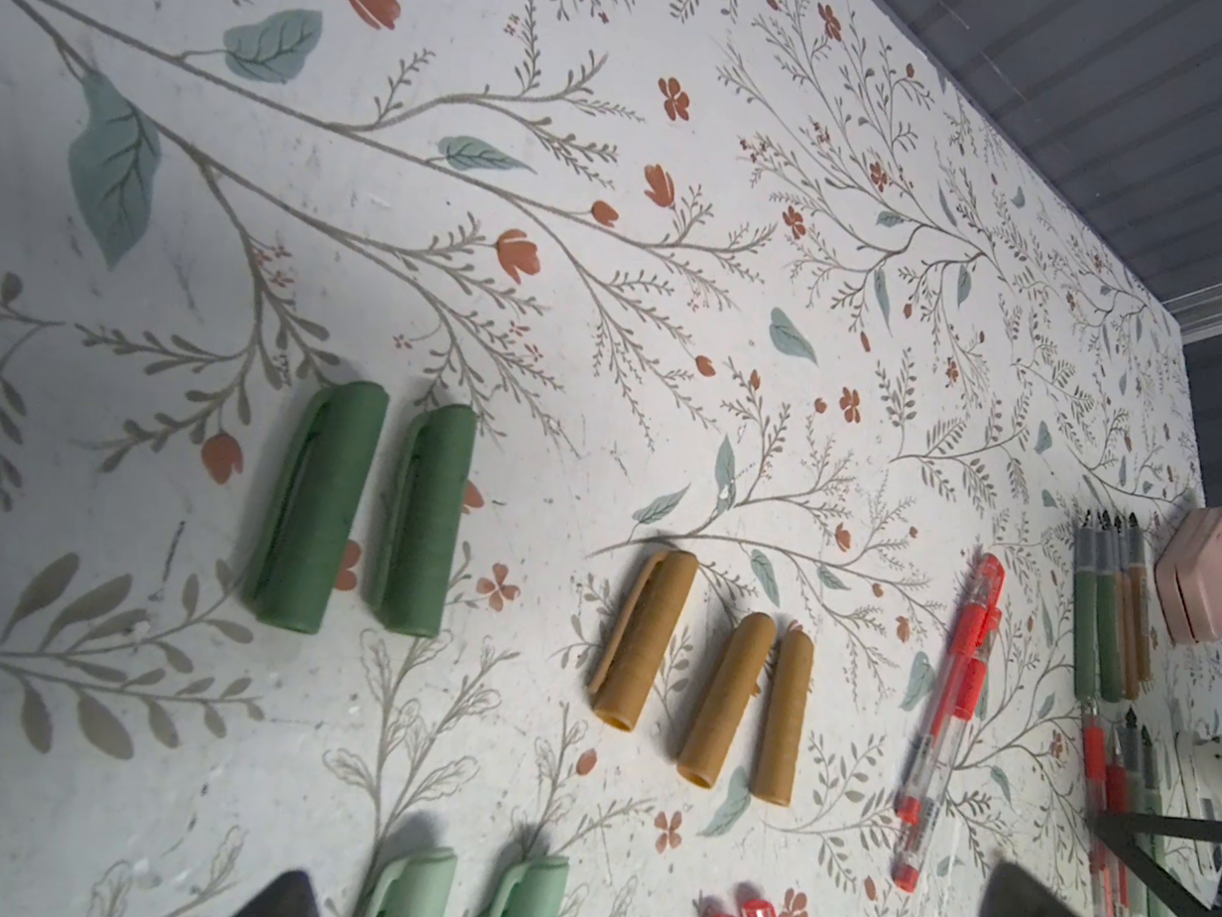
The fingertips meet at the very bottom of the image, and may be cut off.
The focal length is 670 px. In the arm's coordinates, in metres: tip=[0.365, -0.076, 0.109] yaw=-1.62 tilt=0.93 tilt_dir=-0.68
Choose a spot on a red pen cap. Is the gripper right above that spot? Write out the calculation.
Red pen cap: at (760, 916)
Going straight down, the gripper lands at: (415, 814)
Error right in the image ~ 0.117 m
Error up in the image ~ -0.041 m
Image right, in the arm's axes = (cos(yaw), sin(yaw)) = (cos(-1.62), sin(-1.62)) = (-0.049, -0.999)
Image up, in the arm's axes = (-sin(yaw), cos(yaw)) = (0.999, -0.049)
Move = error right * image right + error up * image up = 0.117 * (-0.049, -0.999) + (-0.041) * (0.999, -0.049) = (-0.047, -0.115) m
Goal = tip + move = (0.365, -0.076) + (-0.047, -0.115) = (0.318, -0.191) m
Distance to move = sqrt((-0.047)**2 + (-0.115)**2) = 0.124 m
Lined up (within 0.02 m)? 0.124 >= 0.02, so no
